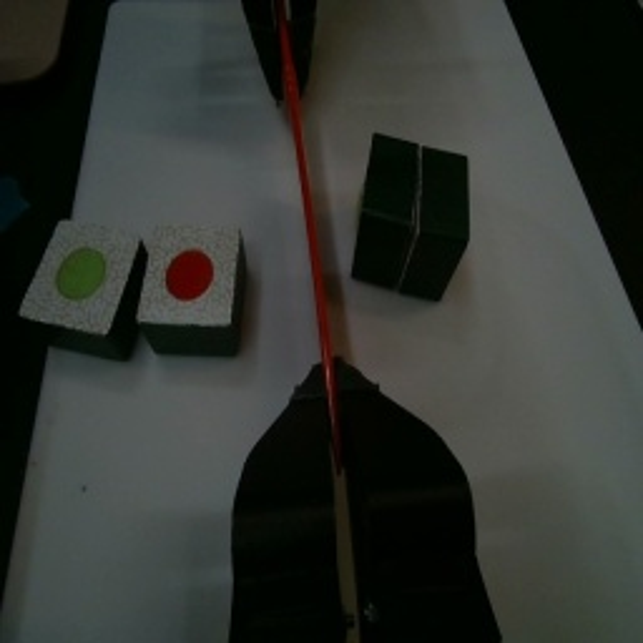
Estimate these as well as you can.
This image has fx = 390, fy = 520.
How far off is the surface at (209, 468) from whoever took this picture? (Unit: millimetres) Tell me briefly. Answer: Looks like 138 millimeters.
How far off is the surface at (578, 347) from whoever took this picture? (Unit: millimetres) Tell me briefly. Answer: Looks like 164 millimeters.
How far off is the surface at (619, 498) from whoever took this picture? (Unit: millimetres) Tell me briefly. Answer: Looks like 141 millimeters.
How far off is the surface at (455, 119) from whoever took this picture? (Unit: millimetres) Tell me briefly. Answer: Looks like 209 millimeters.
